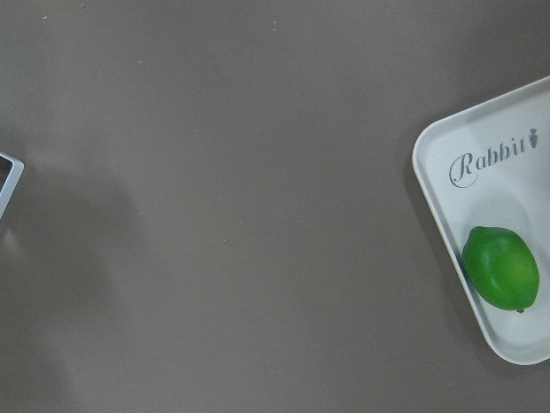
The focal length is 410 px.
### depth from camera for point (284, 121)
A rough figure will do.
around 0.37 m

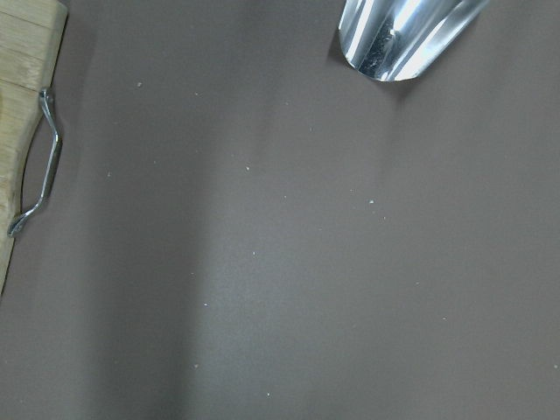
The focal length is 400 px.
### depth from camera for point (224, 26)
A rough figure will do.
around 0.30 m

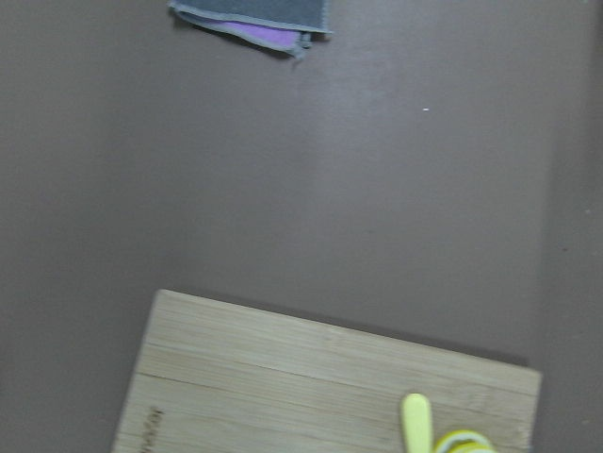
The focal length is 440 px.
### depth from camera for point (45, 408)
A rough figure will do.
around 0.33 m

